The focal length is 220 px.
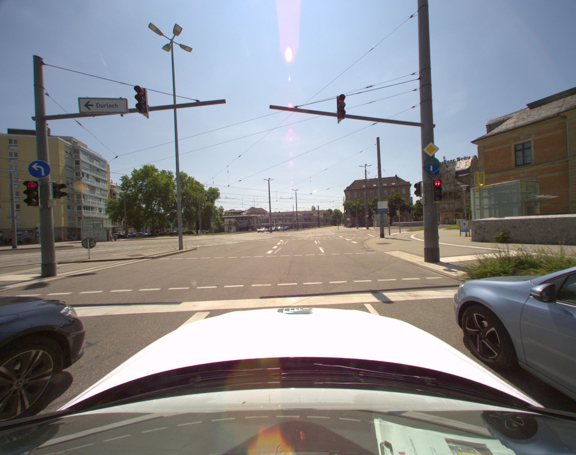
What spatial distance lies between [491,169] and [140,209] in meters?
73.2

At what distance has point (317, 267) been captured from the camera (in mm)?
8023

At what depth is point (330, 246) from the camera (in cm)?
1578

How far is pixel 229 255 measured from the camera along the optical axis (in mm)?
12276

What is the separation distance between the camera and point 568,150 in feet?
66.7

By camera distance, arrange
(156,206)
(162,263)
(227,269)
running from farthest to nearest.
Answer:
(156,206)
(162,263)
(227,269)

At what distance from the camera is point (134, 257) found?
11.2 m

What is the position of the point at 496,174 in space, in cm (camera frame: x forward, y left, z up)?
(2525, -2392, 600)

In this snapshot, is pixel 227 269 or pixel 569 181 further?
pixel 569 181

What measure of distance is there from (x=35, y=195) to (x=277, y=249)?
6289 cm

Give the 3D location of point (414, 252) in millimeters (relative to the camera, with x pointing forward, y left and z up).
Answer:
(11100, -6295, -1339)

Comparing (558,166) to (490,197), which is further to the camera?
(558,166)

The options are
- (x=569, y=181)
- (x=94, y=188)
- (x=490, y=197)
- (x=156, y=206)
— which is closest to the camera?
(x=490, y=197)

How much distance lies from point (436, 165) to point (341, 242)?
38.7 feet

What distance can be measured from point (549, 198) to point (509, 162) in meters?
5.16

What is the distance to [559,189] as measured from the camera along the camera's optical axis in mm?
21188

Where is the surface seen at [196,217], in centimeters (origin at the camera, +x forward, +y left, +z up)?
(7000, 3092, 266)

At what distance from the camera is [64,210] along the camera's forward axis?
48.5 m

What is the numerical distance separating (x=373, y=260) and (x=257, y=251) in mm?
7491

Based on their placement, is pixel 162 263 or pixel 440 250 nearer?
pixel 162 263

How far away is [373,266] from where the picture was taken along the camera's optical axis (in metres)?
8.10

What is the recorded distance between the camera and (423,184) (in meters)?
8.49

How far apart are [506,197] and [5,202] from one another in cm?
8199
